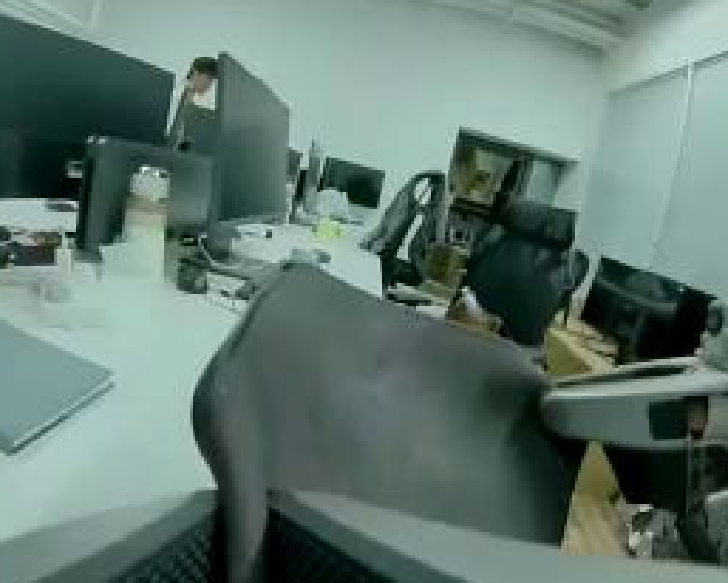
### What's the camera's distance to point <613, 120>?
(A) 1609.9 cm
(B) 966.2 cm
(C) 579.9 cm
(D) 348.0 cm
(D)

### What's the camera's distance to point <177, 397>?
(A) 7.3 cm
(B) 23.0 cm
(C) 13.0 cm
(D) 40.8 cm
(D)

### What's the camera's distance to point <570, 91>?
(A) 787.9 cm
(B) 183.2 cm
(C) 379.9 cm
(C)

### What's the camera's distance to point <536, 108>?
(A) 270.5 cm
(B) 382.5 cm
(B)

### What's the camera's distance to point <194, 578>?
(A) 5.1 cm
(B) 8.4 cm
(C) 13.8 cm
(B)

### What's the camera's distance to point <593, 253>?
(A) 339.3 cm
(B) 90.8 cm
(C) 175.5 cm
(A)

